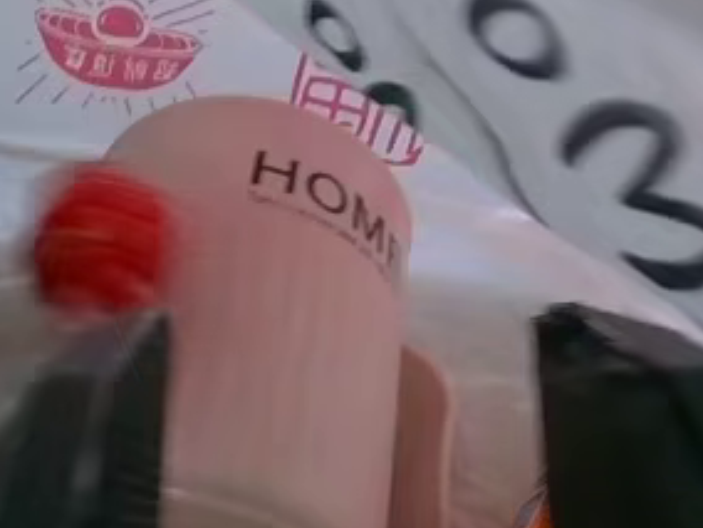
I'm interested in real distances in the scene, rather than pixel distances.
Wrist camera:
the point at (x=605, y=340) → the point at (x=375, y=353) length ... 6.8 cm
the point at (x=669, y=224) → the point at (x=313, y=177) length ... 12.8 cm
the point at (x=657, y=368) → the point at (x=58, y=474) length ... 4.8 cm
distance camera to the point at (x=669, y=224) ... 25.7 cm
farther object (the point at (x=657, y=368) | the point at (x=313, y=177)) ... The point at (x=313, y=177)
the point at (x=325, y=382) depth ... 14.2 cm
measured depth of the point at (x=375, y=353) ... 15.5 cm
